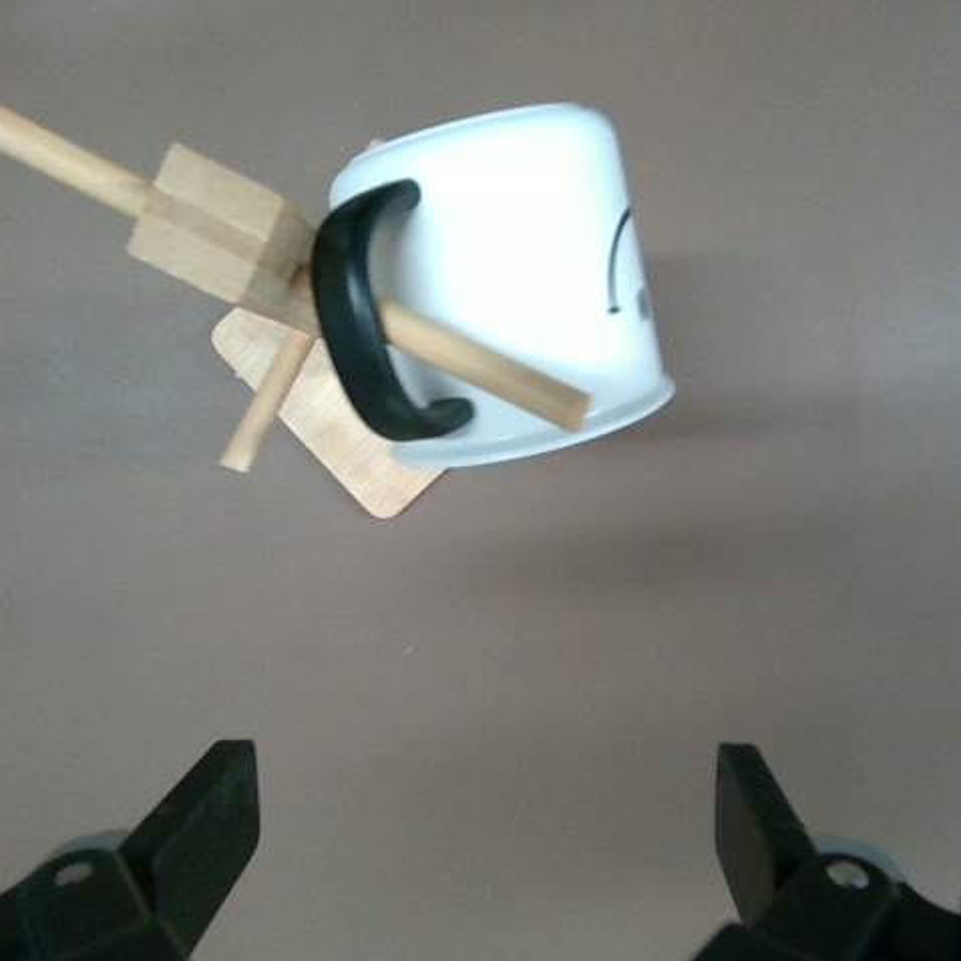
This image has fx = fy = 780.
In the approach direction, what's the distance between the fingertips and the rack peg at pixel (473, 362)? About 0.023 m.
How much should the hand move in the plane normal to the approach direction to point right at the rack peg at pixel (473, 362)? Left by 0.004 m / up by 0.090 m.
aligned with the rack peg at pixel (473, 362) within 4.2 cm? No.
